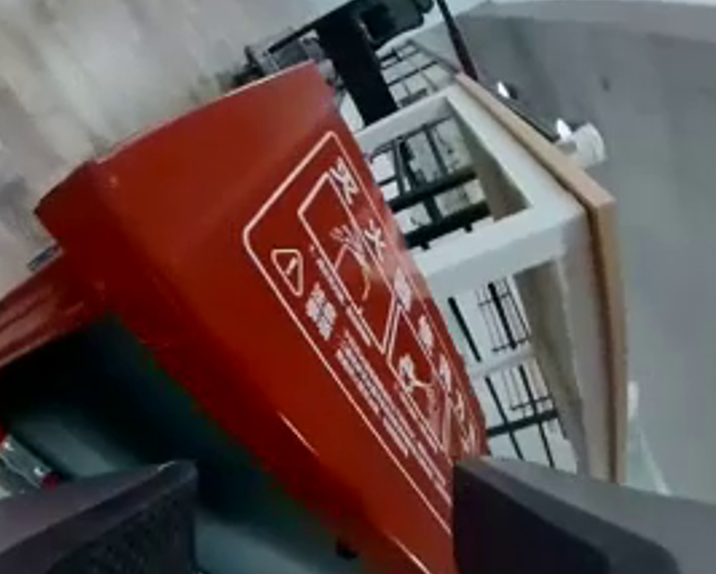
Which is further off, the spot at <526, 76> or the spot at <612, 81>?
spot at <526, 76>

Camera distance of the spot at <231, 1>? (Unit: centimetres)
172.3

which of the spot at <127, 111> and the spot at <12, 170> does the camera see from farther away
spot at <127, 111>

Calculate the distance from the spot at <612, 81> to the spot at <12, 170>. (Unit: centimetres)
588.2

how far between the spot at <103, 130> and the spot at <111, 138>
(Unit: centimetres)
2.5

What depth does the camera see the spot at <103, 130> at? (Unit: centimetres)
71.8

